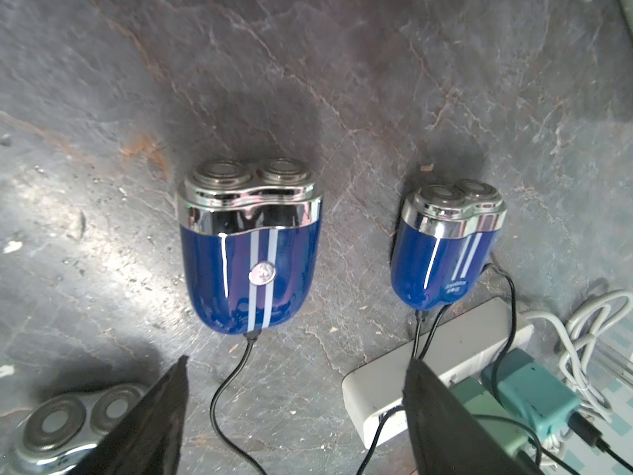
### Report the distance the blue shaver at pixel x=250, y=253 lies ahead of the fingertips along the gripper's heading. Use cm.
2.6

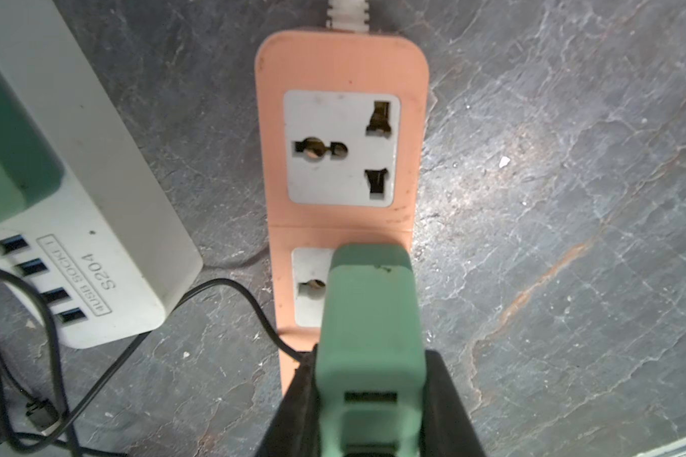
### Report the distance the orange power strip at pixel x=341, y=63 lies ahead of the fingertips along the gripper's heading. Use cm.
3.5

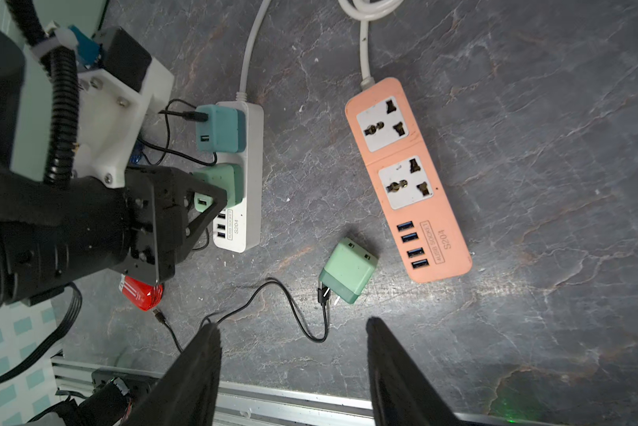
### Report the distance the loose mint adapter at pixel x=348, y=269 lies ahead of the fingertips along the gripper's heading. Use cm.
13.7

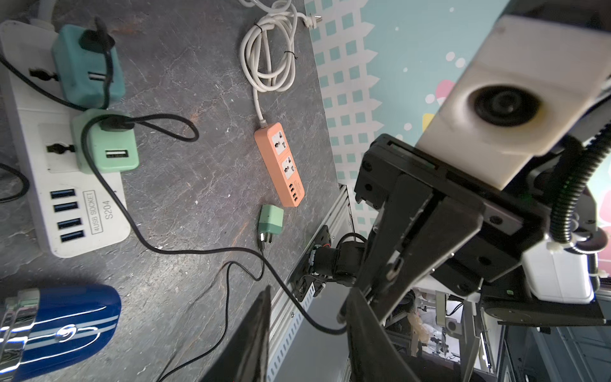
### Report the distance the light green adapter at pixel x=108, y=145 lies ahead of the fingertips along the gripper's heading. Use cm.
8.3

